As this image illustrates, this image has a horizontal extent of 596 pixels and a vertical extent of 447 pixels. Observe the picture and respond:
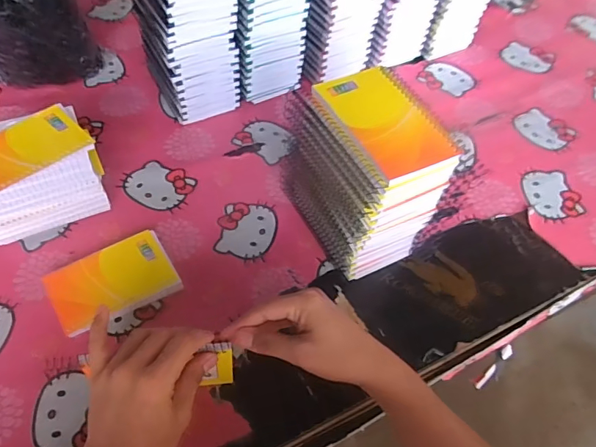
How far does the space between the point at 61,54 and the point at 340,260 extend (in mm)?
472

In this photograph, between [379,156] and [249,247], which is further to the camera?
[249,247]

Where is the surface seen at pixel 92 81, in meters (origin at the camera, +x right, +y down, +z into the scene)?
(-0.315, -0.211, 0.697)

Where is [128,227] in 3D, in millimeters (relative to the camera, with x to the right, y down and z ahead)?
(-207, 7, 541)

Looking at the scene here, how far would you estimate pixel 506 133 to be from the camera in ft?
2.343

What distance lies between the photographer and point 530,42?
887 millimetres

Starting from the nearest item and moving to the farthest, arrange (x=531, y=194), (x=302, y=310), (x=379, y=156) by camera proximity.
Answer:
1. (x=302, y=310)
2. (x=379, y=156)
3. (x=531, y=194)

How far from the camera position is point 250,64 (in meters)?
0.645

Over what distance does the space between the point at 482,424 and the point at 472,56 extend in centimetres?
108.4

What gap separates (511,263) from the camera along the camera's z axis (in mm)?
585

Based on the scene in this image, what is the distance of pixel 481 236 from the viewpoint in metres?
0.607

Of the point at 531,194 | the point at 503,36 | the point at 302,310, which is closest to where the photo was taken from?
the point at 302,310

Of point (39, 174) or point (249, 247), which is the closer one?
point (39, 174)

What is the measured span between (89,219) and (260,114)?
290 millimetres

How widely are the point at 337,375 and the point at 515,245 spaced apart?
1.136 ft

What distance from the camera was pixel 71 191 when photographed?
490mm

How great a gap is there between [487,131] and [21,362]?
2.206ft

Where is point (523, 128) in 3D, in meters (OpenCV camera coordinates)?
(0.325, -0.132, 0.736)

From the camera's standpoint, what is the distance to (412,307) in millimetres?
529

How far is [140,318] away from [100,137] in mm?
289

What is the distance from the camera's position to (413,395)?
0.373 metres

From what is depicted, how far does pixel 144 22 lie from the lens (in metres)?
0.615

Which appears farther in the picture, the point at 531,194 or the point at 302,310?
the point at 531,194
